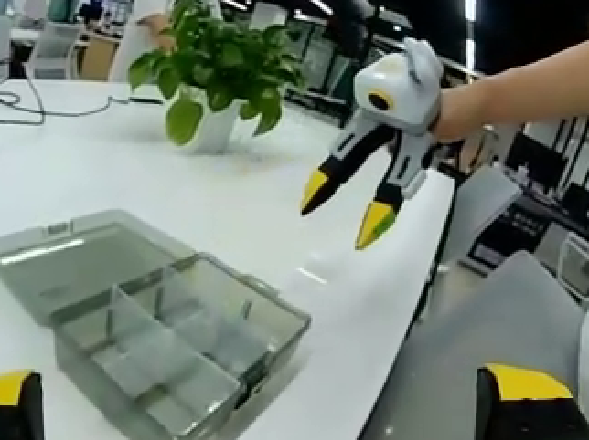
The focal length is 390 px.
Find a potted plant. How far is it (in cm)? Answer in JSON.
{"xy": [224, 75], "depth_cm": 71.0}
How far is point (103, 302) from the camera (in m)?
0.256
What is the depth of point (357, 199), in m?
0.835
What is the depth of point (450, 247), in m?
1.115
